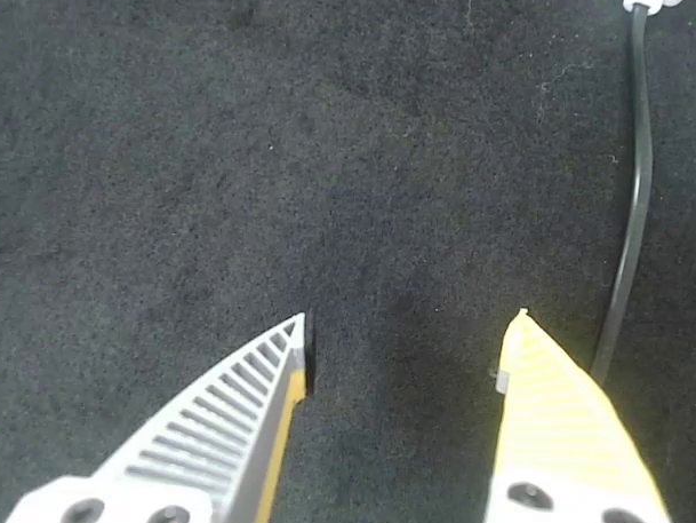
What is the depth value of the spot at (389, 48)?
17.4 cm
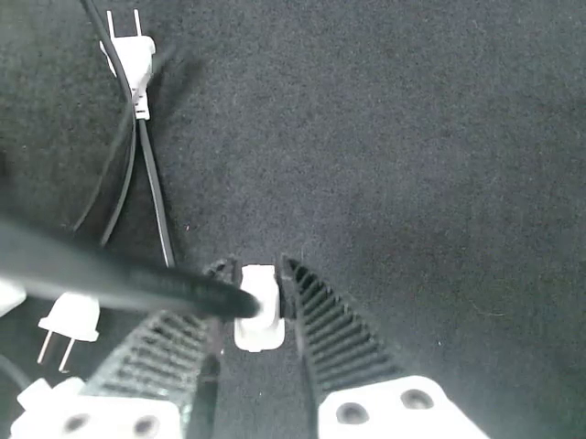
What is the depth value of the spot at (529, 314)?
19.5 cm
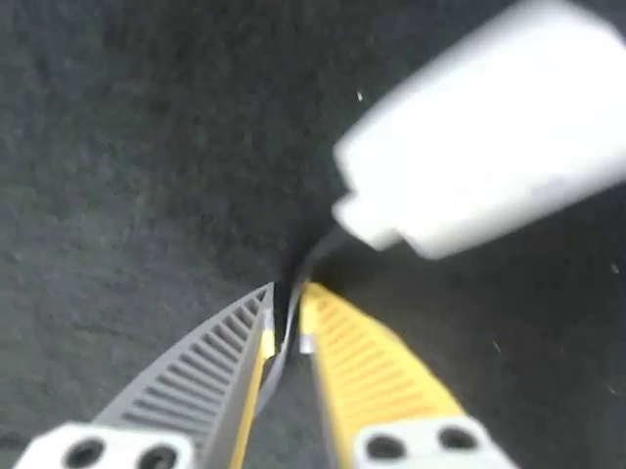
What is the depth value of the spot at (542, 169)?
10.8 cm
